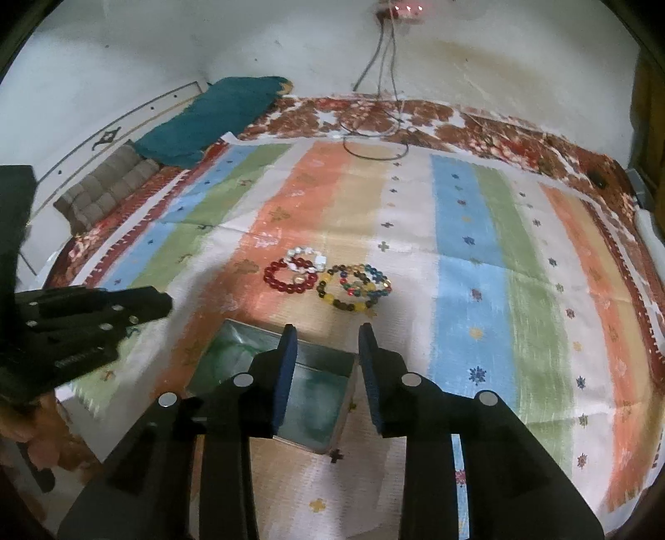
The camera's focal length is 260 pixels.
- camera range to the surface at (215, 354): 229 mm
- camera depth of the surface at (168, 227): 460 mm
- the surface at (257, 468) z distance from camera: 186 mm
- 3D dist the surface at (384, 127) to the surface at (254, 216): 534 mm
- the surface at (384, 127) vs the surface at (254, 216) depth delta: 255 mm
- farther of the surface at (283, 138) and the surface at (380, 423): the surface at (283, 138)
- direct distance the surface at (257, 468)–the surface at (215, 354): 124 mm
